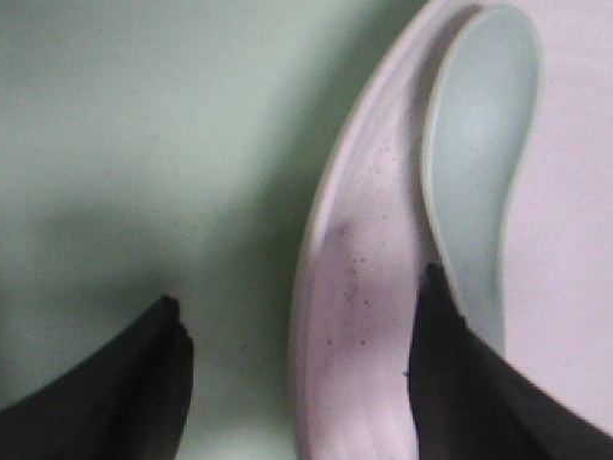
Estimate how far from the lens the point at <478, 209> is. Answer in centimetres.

16.8 centimetres

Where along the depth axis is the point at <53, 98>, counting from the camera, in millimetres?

120 millimetres

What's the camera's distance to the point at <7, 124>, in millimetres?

116 millimetres

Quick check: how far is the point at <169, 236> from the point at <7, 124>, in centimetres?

3.9 centimetres

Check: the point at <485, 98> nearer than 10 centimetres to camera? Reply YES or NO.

NO

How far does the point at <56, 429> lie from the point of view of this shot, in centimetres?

7.3 centimetres

